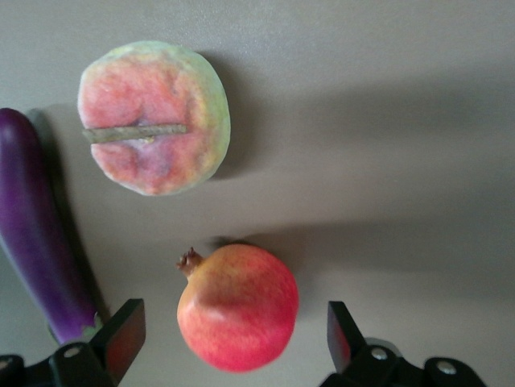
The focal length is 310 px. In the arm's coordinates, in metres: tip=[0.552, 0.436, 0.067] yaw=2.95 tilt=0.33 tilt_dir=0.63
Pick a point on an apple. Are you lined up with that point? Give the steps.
Apple: at (238, 315)
Spot straight below the gripper: (242, 299)
Gap right in the picture ≈ -0.001 m
Gap up in the picture ≈ -0.006 m
Picture right, in the arm's axes = (cos(yaw), sin(yaw)) = (cos(2.95), sin(2.95)) = (-0.982, 0.190)
Picture up, in the arm's axes = (-sin(yaw), cos(yaw)) = (-0.190, -0.982)
Move = gap right × picture right + gap up × picture up = -0.001 × (-0.982, 0.190) + (-0.006) × (-0.190, -0.982) = (0.002, 0.006) m
Goal = tip + move = (0.552, 0.436) + (0.002, 0.006) = (0.554, 0.442) m
Distance to move = √(0.002² + 0.006²) = 0.006 m
Lined up (within 0.02 m)? 0.006 < 0.02, so yes
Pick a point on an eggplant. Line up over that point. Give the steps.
Eggplant: at (35, 218)
Spot straight below the gripper: (242, 299)
Gap right in the picture ≈ -0.171 m
Gap up in the picture ≈ 0.018 m
Picture right, in the arm's axes = (cos(yaw), sin(yaw)) = (cos(2.95), sin(2.95)) = (-0.982, 0.190)
Picture up, in the arm's axes = (-sin(yaw), cos(yaw)) = (-0.190, -0.982)
Move = gap right × picture right + gap up × picture up = -0.171 × (-0.982, 0.190) + 0.018 × (-0.190, -0.982) = (0.165, -0.050) m
Goal = tip + move = (0.552, 0.436) + (0.165, -0.050) = (0.717, 0.386) m
Distance to move = √(0.165² + (-0.050)²) = 0.172 m
Lined up to begin with (within 0.02 m)? 0.172 ≥ 0.02, so no
